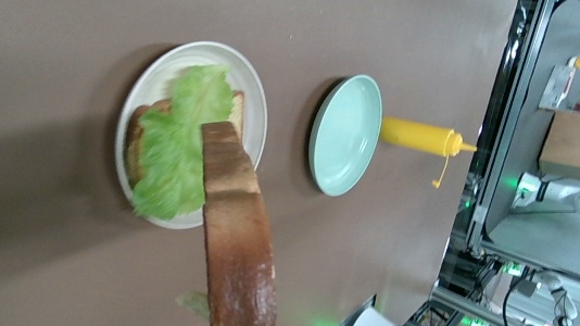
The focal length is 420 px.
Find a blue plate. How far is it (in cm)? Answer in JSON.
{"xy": [345, 130], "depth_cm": 73.4}
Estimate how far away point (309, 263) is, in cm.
79.5
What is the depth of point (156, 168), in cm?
41.2
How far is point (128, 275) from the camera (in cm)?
47.0
